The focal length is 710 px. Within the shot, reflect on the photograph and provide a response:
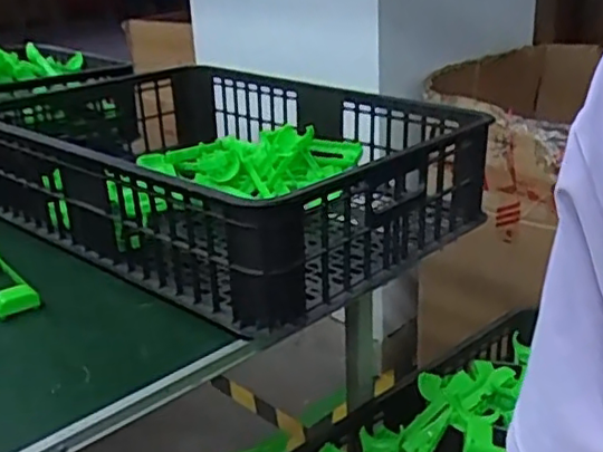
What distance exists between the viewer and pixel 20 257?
804 millimetres

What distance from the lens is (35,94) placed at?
1062mm

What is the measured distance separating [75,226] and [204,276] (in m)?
0.18

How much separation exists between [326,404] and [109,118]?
973mm

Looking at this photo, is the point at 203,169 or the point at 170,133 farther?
the point at 170,133

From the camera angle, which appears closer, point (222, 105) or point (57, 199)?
point (57, 199)

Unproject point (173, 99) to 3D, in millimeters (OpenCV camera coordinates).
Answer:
(-214, -212, 1210)

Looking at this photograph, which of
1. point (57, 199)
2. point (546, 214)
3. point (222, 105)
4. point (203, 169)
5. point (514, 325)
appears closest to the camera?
point (57, 199)

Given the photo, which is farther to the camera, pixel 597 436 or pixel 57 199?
pixel 57 199

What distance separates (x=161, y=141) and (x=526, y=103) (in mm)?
1292

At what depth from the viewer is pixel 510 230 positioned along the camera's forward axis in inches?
57.60

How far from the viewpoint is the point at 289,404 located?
1.92 m

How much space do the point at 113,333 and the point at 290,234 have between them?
7.78 inches

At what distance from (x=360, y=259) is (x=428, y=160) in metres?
0.13

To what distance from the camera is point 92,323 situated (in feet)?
2.27

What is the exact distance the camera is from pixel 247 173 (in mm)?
983

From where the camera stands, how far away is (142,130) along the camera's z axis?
1236mm

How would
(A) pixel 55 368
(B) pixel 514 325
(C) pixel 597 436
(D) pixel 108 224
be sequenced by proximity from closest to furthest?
1. (C) pixel 597 436
2. (A) pixel 55 368
3. (D) pixel 108 224
4. (B) pixel 514 325

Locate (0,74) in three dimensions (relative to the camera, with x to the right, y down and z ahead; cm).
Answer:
(-45.6, -23.0, 110.6)

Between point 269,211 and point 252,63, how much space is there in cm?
121.0

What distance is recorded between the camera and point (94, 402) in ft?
1.88

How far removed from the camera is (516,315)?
1.08 m

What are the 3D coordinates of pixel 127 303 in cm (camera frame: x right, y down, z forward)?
(-17.5, 7.8, 72.7)
